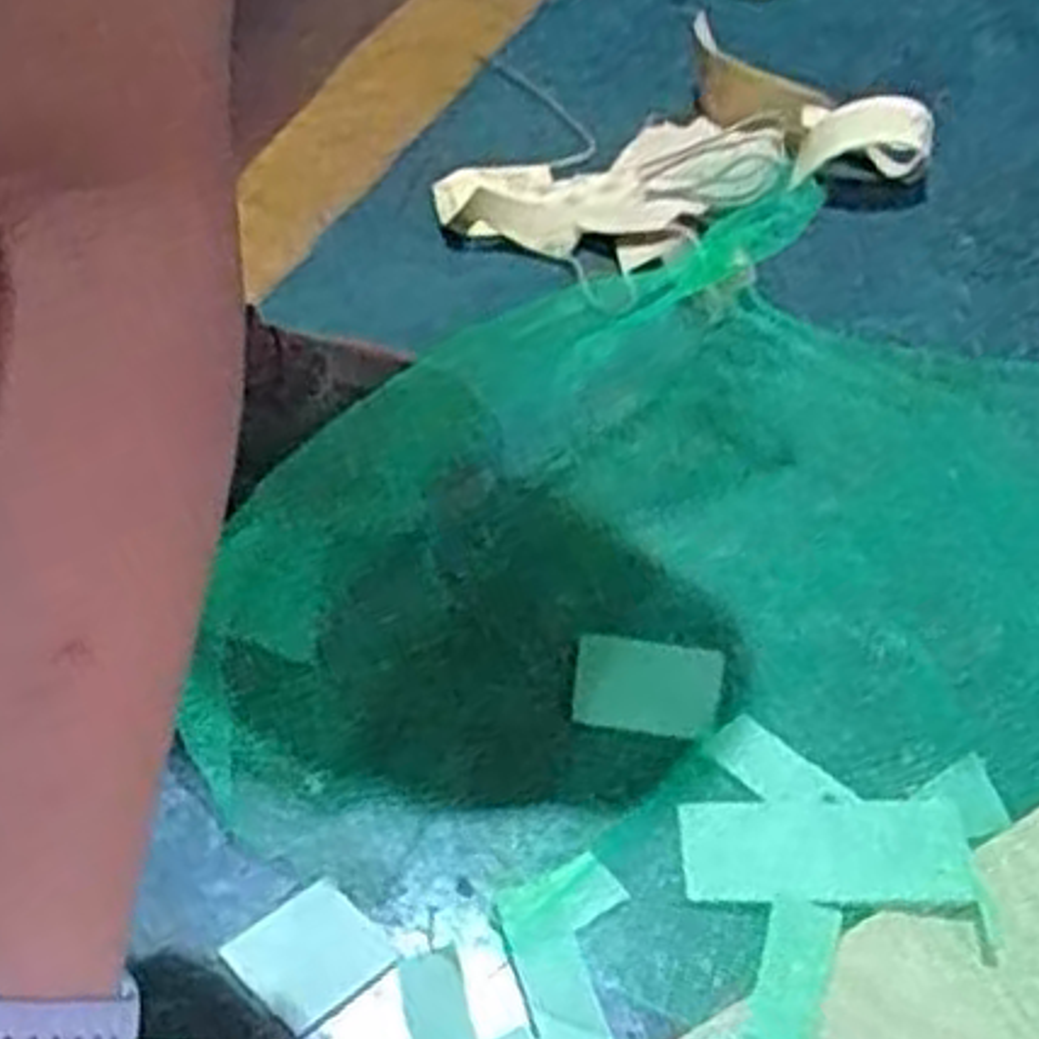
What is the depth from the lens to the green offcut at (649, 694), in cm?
55.7
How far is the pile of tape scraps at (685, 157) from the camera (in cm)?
76.2
